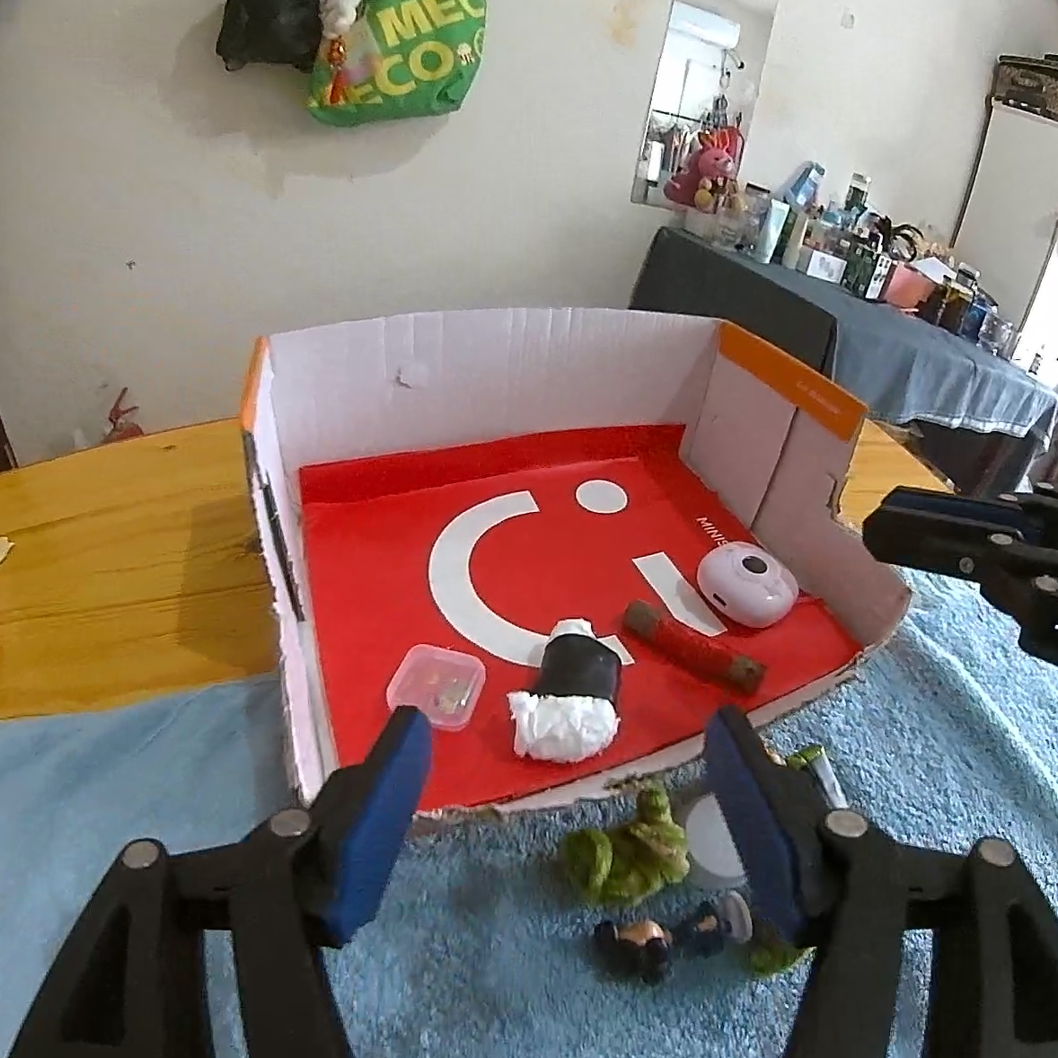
camera-frame move from the small dark-haired figurine located at (x=643, y=940) to the cardboard box located at (x=495, y=365): 6.6cm to the left, 23.7cm up and 15.3cm forward
Given the location of the green fuzzy toy located at (x=630, y=850), the move that brings the cardboard box located at (x=495, y=365) there in camera terms is 6.3cm to the right, 21.1cm down and 13.3cm back.
Sliding the small dark-haired figurine located at (x=643, y=940) over to the blue towel located at (x=971, y=716) would move it in the image in this vertical direction: up.
If the blue towel located at (x=971, y=716) were picked up and set down at the small dark-haired figurine located at (x=643, y=940), it would have traveled across the image to the left.
Which way the round white gadget located at (x=748, y=586) moves to reach the blue towel located at (x=971, y=716), left or right in the image: right.
Distance to the camera of the blue towel located at (x=971, y=716), compared with the small dark-haired figurine located at (x=643, y=940): farther.
the small dark-haired figurine located at (x=643, y=940) is the destination; in depth from the camera, the round white gadget located at (x=748, y=586) goes closer
The round white gadget located at (x=748, y=586) is the target; the vertical direction the green fuzzy toy located at (x=630, y=850) needs to travel in the image is up.
